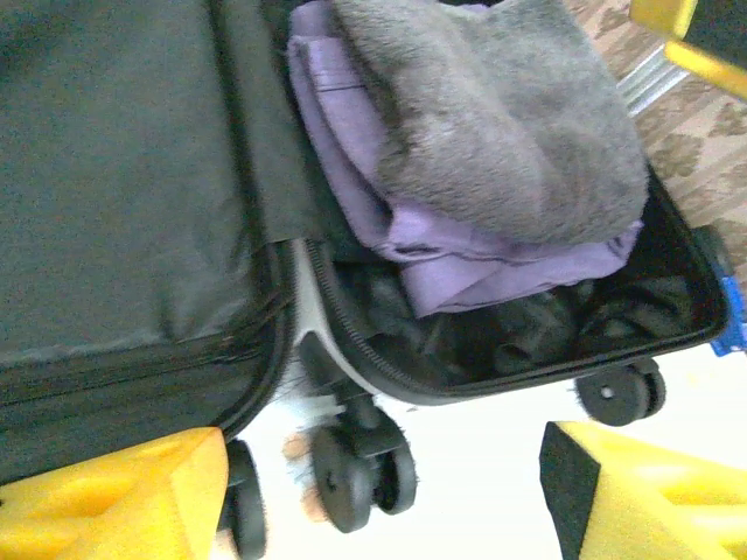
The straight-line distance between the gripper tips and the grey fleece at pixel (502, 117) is 21.6 centimetres.
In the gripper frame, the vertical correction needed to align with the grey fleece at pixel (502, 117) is 4.3 centimetres up.
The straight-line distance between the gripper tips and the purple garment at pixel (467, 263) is 21.8 centimetres.
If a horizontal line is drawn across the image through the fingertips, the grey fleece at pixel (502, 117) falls above it.
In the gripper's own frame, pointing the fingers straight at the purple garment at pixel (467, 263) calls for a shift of 5.6 centimetres right and 4.8 centimetres down.
